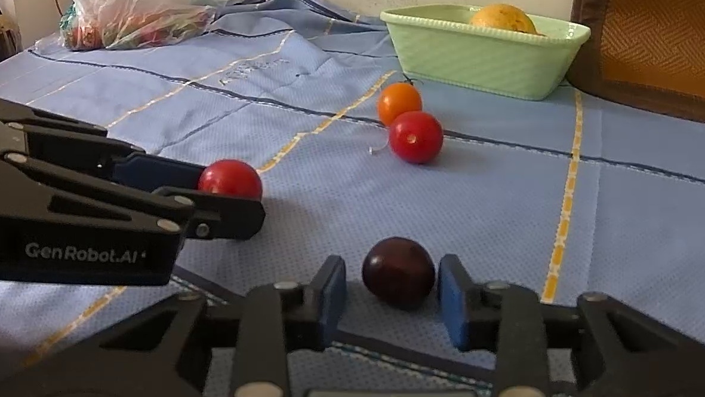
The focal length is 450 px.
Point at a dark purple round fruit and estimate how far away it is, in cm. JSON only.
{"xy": [399, 272], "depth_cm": 14.5}
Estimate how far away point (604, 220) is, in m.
0.193
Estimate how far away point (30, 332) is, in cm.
12.3
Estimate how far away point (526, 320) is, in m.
0.081
